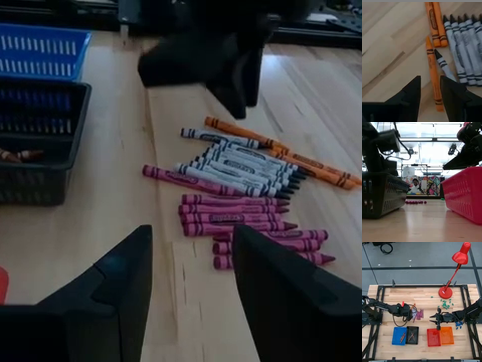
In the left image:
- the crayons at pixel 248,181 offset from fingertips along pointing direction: 17.1 cm
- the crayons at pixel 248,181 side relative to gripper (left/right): Right
